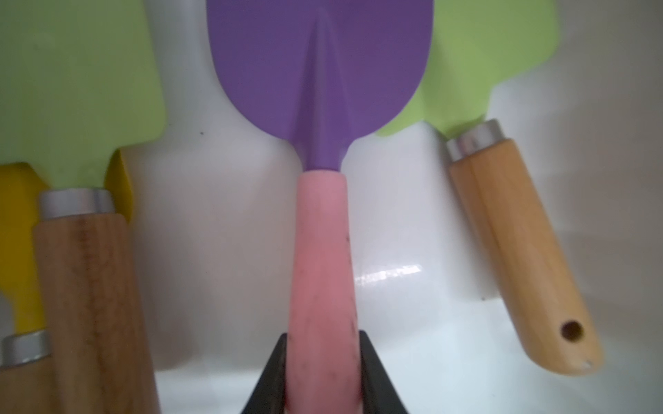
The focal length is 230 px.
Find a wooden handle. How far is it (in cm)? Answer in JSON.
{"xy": [491, 178], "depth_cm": 8.0}
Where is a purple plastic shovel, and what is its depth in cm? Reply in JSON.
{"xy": [321, 65], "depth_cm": 7.8}
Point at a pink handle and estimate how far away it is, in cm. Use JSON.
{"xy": [323, 383], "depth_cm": 6.4}
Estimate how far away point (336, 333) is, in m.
0.068
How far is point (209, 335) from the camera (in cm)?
10.0
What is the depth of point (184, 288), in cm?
9.6
